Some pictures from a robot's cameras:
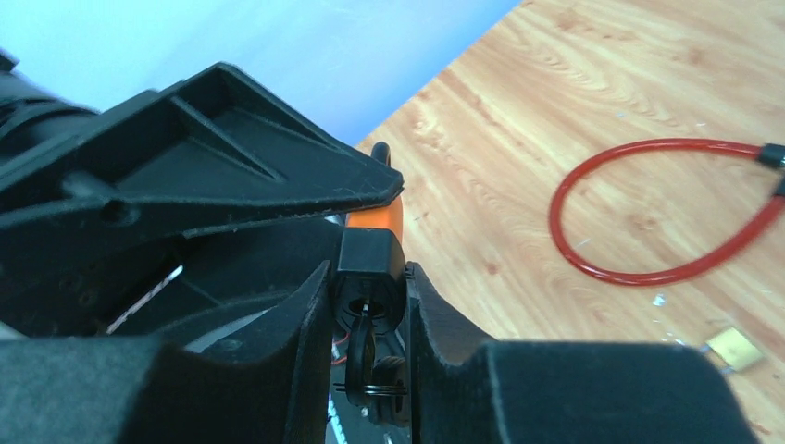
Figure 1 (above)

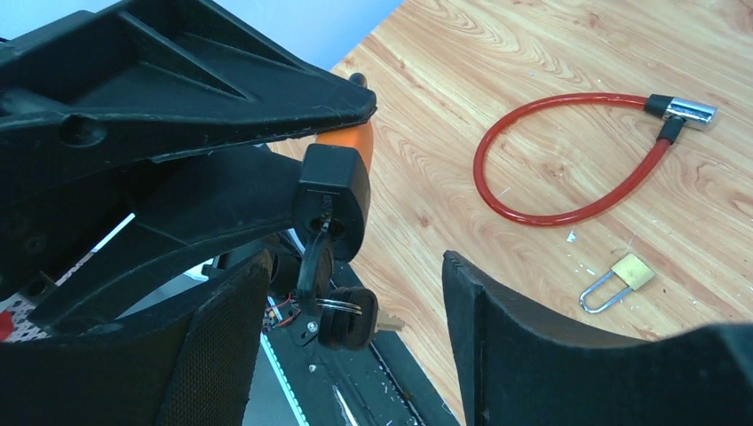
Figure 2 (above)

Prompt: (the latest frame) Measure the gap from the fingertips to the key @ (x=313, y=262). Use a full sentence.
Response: Measured from the fingertips, the key @ (x=313, y=262) is 2.9cm away.

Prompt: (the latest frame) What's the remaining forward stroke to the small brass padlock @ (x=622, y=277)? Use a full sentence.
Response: Measured along the approach axis, the fingertips are short of the small brass padlock @ (x=622, y=277) by 11.5cm.

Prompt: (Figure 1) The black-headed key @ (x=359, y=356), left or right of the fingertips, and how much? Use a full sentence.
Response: For the fingers to line up with the black-headed key @ (x=359, y=356), the hand should shift 0.3cm left.

